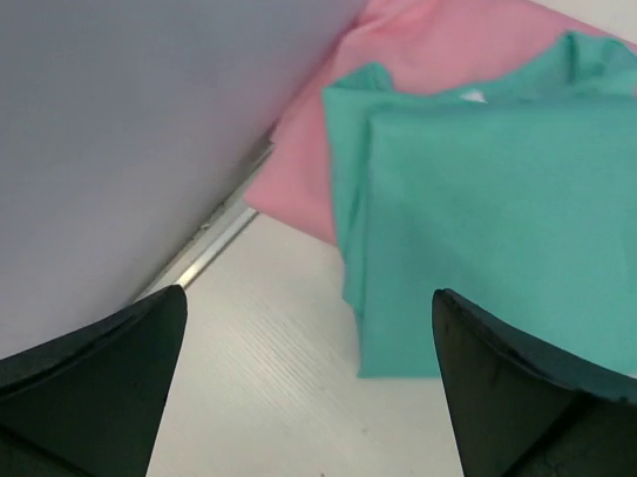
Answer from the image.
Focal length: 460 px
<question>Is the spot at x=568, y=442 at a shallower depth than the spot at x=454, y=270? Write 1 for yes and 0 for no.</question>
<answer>1</answer>
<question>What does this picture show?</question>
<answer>A folded teal garment lies partly over a pink one on a pale surface, with two dark gripper fingers at the bottom and a smooth grey surface at the upper left.</answer>
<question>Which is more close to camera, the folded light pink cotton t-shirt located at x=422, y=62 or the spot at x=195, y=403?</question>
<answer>the folded light pink cotton t-shirt located at x=422, y=62</answer>
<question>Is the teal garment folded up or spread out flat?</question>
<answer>It is folded up.</answer>
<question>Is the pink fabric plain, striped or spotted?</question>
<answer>Plain, with no visible pattern</answer>
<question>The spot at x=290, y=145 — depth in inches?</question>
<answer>13.5 inches</answer>
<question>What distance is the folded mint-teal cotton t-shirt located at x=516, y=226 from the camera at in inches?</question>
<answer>12.4 inches</answer>
